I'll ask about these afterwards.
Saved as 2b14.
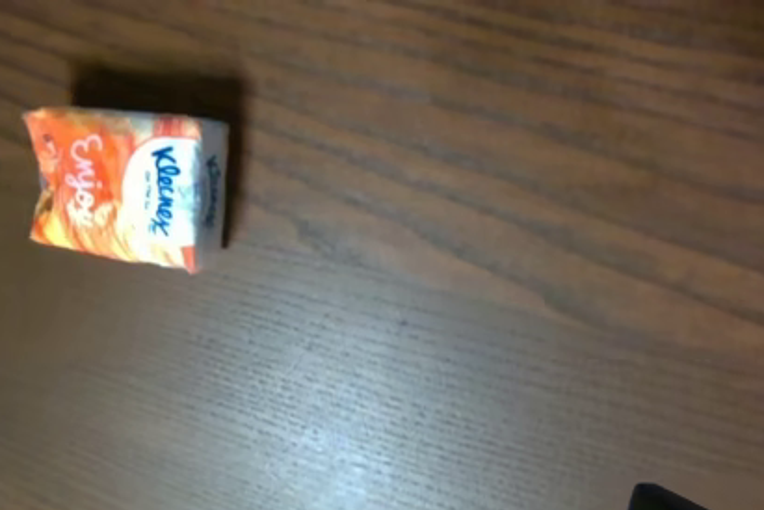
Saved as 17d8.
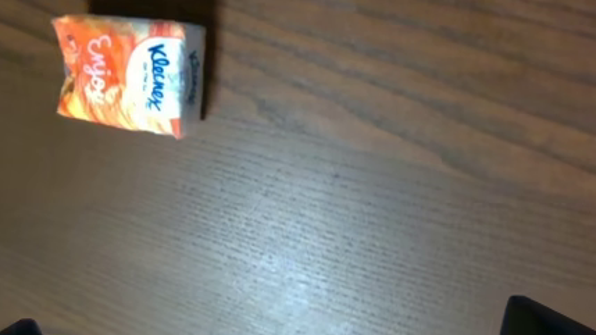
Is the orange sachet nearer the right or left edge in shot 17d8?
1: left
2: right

1

